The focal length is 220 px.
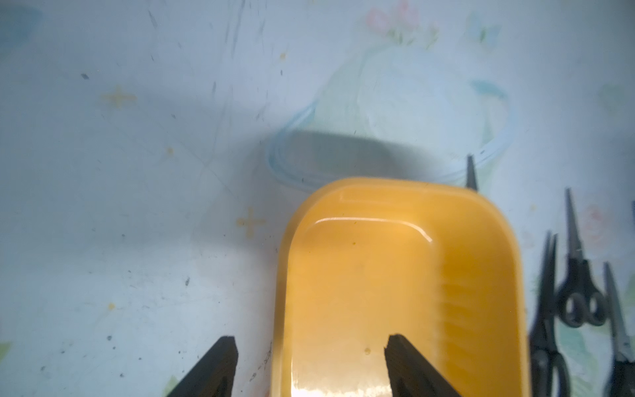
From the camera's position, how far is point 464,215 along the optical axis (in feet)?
0.529

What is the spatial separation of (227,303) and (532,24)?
1.455 ft

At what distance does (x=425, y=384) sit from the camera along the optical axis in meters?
0.066

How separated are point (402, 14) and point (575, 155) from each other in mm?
254

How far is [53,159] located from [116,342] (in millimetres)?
136

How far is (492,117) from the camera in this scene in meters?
0.244

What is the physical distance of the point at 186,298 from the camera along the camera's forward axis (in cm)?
17.2

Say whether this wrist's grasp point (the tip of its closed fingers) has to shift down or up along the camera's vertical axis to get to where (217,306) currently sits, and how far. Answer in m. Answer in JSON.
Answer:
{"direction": "down", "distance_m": 0.020}

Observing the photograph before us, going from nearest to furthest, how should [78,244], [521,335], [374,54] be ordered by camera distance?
[521,335] → [78,244] → [374,54]

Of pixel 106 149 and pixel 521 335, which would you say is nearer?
pixel 521 335

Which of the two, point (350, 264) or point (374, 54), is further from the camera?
point (374, 54)

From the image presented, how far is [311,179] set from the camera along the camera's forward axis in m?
0.199

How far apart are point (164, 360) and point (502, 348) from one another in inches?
9.47

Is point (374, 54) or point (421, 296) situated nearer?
point (421, 296)

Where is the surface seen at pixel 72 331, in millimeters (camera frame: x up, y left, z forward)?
(-80, 170, 158)

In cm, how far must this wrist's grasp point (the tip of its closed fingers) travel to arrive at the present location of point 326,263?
9.6

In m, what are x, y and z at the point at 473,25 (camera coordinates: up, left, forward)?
(0.196, -0.183, 0.251)

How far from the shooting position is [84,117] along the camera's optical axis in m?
0.172

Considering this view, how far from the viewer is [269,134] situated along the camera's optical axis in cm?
19.7

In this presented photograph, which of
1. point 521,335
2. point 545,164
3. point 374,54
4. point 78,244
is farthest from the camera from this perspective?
point 545,164

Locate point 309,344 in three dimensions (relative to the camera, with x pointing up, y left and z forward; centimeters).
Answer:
(-10.2, 0.1, 18.1)

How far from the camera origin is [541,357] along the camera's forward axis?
0.226 meters

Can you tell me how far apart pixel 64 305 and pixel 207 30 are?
0.760 ft

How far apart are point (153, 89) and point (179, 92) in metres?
0.020

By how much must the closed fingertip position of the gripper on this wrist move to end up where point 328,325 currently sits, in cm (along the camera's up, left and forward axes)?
(-3.9, -1.5, 9.0)

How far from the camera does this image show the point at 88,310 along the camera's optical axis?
0.160 metres

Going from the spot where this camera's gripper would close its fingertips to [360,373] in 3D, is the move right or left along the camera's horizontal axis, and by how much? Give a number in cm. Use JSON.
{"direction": "right", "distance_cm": 4.2}
